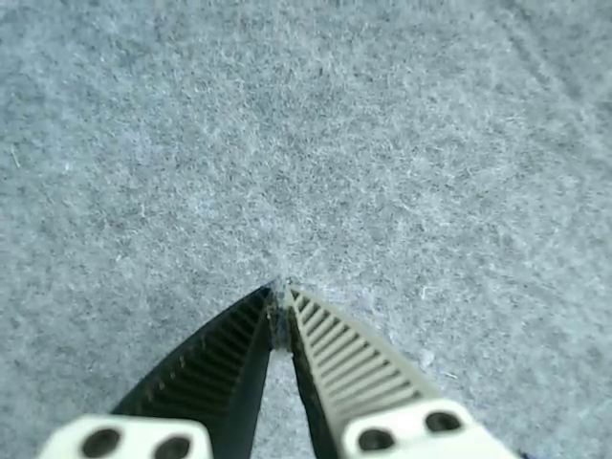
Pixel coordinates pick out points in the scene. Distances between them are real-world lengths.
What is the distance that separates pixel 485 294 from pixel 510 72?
2.97 inches

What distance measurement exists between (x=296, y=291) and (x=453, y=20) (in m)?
0.097

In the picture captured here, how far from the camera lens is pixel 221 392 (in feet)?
0.289

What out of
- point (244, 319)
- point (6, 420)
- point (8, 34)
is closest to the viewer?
point (244, 319)

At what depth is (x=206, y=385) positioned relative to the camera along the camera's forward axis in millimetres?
89

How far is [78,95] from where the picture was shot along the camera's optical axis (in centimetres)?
13.9

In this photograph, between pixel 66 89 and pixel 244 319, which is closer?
pixel 244 319

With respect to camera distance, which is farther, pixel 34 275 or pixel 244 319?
pixel 34 275

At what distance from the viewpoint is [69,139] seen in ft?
0.469

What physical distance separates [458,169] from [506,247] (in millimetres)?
33

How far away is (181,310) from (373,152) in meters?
0.089

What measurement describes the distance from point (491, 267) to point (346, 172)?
62 millimetres

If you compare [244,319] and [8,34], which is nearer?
[244,319]

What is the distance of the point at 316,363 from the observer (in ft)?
0.314

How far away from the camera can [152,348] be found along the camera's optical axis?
16.1 centimetres

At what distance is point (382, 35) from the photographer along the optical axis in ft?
0.446

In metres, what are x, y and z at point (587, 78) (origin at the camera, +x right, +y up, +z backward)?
(0.090, 0.048, -0.139)

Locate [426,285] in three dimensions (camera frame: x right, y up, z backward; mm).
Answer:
(43, -20, -155)

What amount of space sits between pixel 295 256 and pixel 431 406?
0.084m

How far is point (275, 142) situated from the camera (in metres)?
0.144

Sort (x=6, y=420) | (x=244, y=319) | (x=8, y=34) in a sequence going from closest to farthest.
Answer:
(x=244, y=319), (x=8, y=34), (x=6, y=420)

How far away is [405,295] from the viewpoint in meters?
0.156

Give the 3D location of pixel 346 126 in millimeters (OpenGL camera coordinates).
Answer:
(14, 34, -142)
